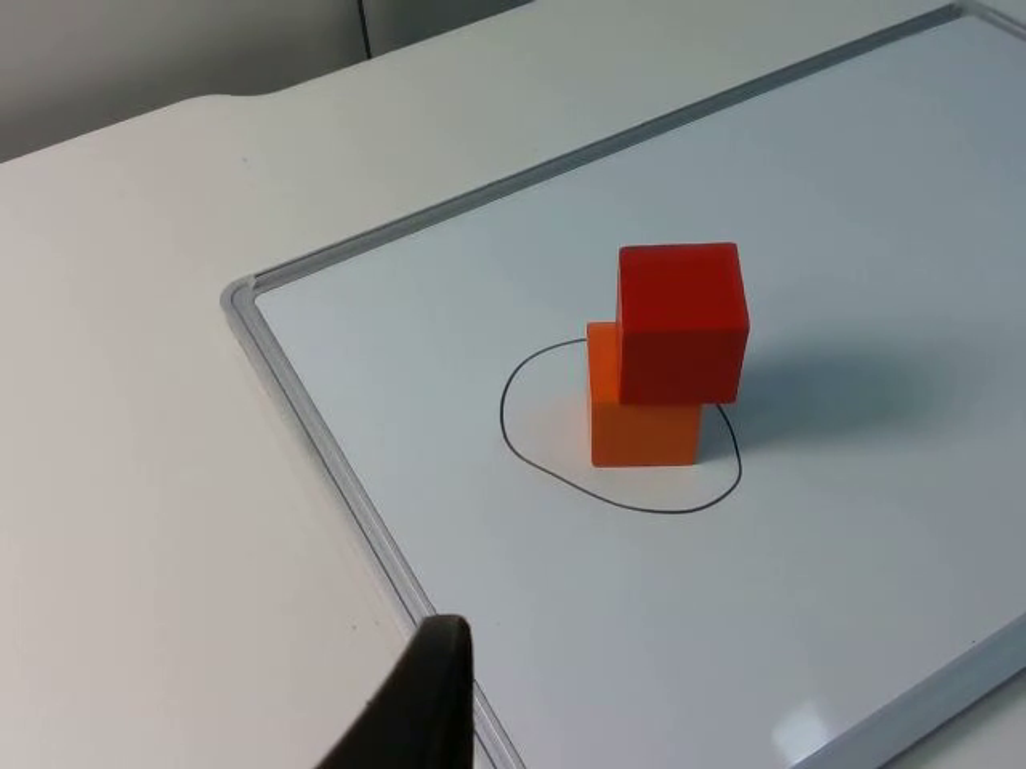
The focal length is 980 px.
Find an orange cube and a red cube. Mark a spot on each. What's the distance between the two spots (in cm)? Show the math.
Orange cube: pixel (632, 436), depth ≈ 44.9 cm
Red cube: pixel (682, 311), depth ≈ 39.6 cm
Gap across the image ≈ 5.4 cm
Depth gap = 44.9 − 39.6 = 5.3 cm
Distance = √(gap across the image² + depth gap²) = √(5.4² + 5.3²) = 7.6 cm
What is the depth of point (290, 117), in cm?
69.8
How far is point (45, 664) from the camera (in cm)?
42.2
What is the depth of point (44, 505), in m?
0.48
